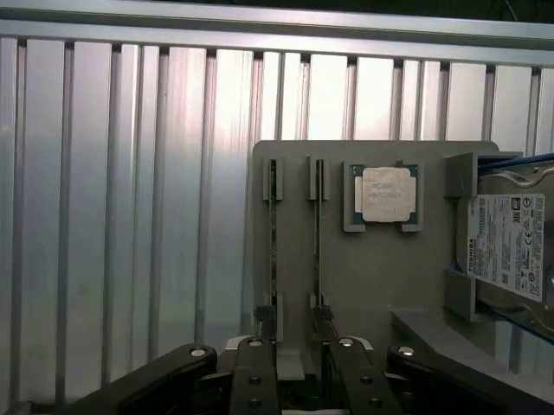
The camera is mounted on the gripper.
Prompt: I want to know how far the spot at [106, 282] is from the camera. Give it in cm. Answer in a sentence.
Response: The estimated depth of the spot at [106, 282] from the camera is 28.7 centimetres.

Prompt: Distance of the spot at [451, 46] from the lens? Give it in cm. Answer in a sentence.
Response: The range from the camera to the spot at [451, 46] is 29.0 centimetres.

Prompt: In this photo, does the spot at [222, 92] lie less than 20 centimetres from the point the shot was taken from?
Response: No

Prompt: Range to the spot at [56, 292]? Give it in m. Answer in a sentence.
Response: The range from the camera to the spot at [56, 292] is 0.286 metres.

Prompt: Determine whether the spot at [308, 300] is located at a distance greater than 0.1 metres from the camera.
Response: Yes

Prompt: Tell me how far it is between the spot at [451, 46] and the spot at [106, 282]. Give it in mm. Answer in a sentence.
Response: distance from the spot at [451, 46] to the spot at [106, 282] is roughly 357 millimetres

